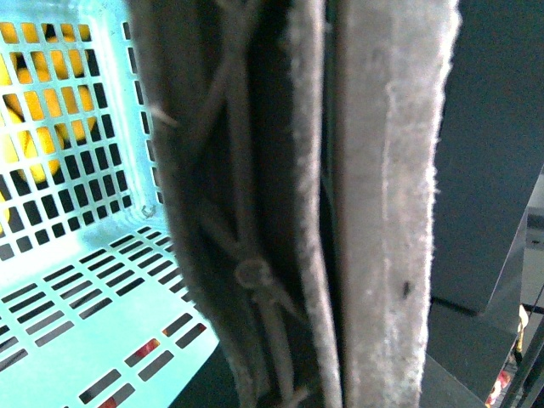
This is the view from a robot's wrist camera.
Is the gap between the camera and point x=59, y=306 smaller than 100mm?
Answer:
no
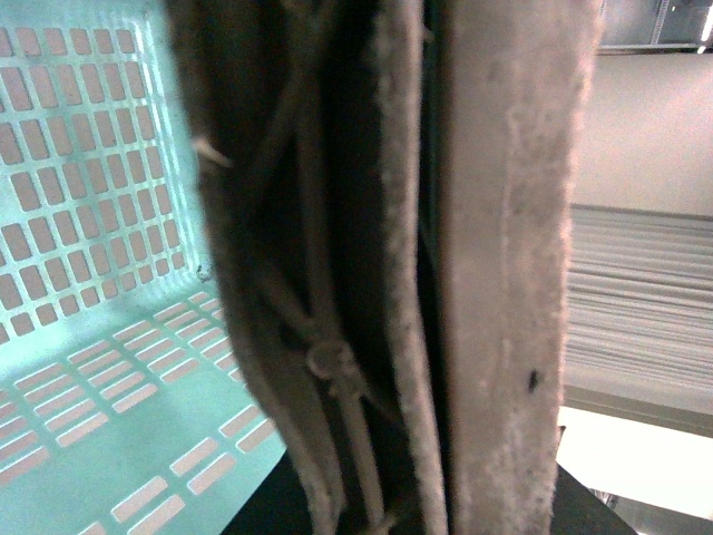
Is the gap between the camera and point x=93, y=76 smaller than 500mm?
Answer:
yes
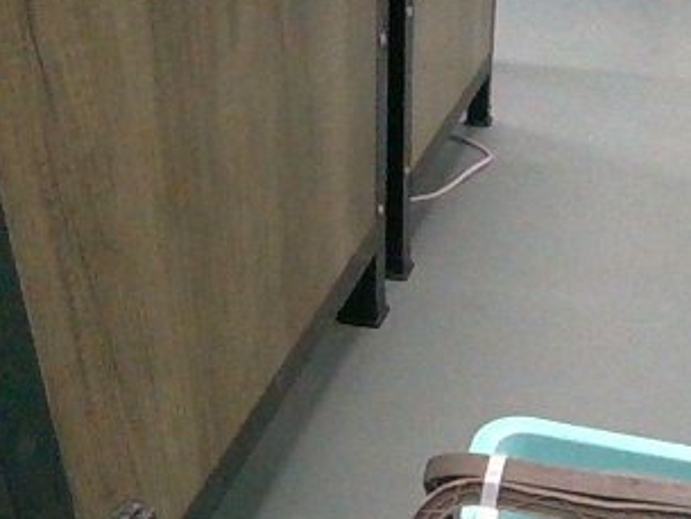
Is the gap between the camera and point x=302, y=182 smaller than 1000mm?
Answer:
yes
